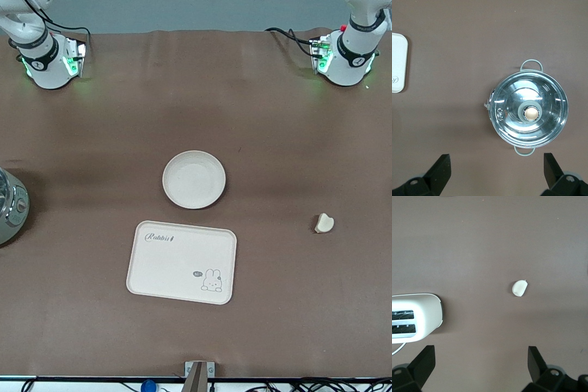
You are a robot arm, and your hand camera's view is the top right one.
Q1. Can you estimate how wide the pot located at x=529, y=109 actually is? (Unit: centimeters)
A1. about 26.6 centimeters

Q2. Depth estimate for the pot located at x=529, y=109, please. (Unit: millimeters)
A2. about 473 millimeters

